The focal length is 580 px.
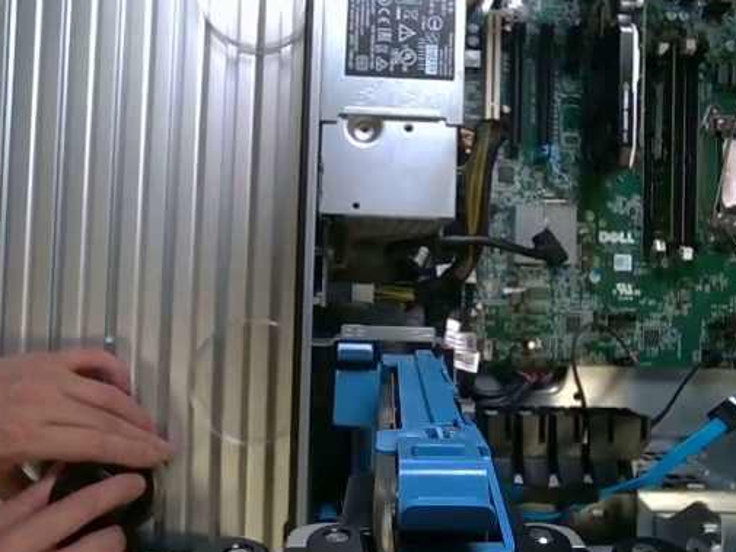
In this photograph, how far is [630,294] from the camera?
1.352 feet

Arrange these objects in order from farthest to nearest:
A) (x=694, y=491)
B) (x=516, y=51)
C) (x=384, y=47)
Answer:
(x=516, y=51)
(x=694, y=491)
(x=384, y=47)

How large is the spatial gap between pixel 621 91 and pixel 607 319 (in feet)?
0.527

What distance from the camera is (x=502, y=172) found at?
0.411 metres

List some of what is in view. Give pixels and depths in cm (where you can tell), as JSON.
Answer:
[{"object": "disk", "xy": [430, 459]}, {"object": "ribbed plate", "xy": [152, 210], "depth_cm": 43.3}]

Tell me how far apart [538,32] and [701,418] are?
313 millimetres

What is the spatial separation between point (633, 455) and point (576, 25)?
0.988 feet

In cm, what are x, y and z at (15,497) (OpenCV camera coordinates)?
(-22.4, 14.1, 36.6)

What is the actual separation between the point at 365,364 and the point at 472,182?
12.8cm

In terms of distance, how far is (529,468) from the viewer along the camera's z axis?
0.332m

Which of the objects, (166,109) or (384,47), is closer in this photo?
(384,47)

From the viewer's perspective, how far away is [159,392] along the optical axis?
0.430 meters

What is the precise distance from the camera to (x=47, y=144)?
1.417 feet

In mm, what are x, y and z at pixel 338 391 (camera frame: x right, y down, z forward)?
(-14, 54, 270)

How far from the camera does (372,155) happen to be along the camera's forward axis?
0.263 metres

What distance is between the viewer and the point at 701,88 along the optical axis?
41.4cm

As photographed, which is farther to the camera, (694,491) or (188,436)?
(188,436)

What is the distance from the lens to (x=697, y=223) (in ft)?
1.356
